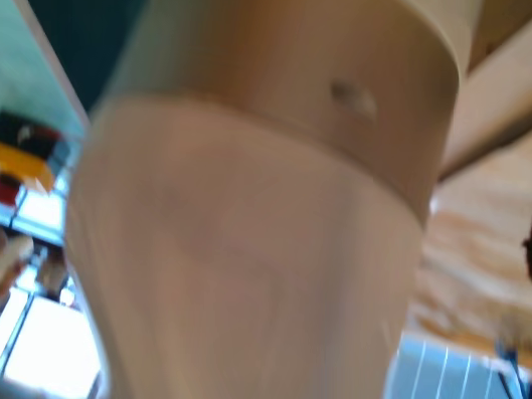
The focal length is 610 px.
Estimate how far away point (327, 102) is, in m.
0.124
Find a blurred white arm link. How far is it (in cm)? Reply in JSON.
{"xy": [275, 169], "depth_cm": 11.8}
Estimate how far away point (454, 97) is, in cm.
15.1
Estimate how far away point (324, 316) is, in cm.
11.3
